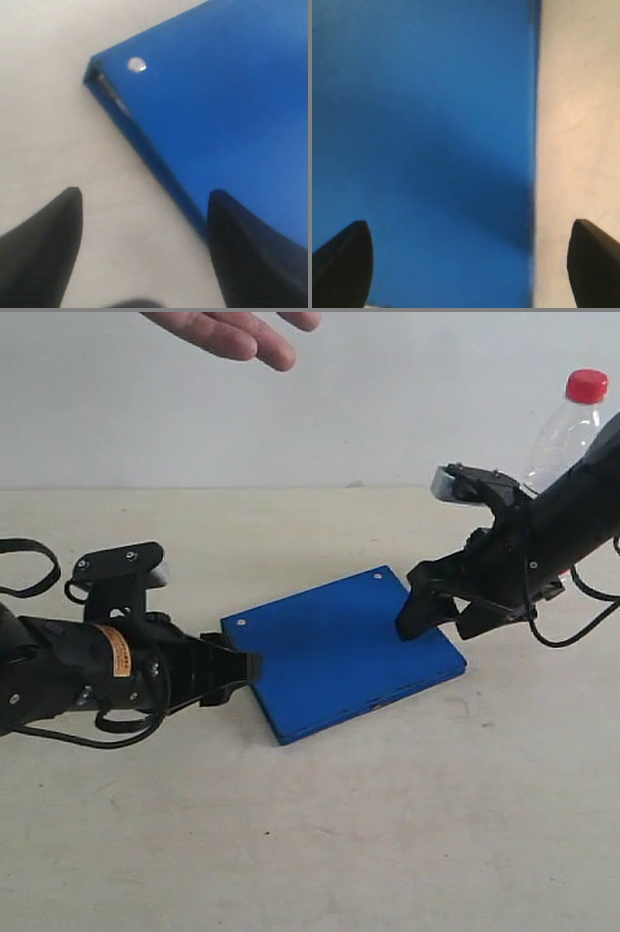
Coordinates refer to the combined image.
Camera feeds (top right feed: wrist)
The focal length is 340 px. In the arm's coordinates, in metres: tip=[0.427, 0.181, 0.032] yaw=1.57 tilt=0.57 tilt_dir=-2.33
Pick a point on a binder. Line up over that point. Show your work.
Binder: pixel (387, 139)
Going straight down, the gripper lands at: (497, 229)
Offset right in the image ~ -0.061 m
Offset up in the image ~ 0.039 m
Image right, in the arm's axes = (cos(yaw), sin(yaw)) = (cos(1.57), sin(1.57)) = (0.001, 1.000)
Image up, in the arm's axes = (-sin(yaw), cos(yaw)) = (-1.000, 0.001)
Move = offset right * image right + offset up * image up = -0.061 * (0.001, 1.000) + 0.039 * (-1.000, 0.001) = (-0.039, -0.061) m
Goal = tip + move = (0.427, 0.181) + (-0.039, -0.061) = (0.388, 0.120) m
Length of the move = sqrt((-0.039)**2 + (-0.061)**2) = 0.072 m
Lined up before the move (within 0.02 m)? 0.072 >= 0.02, so no
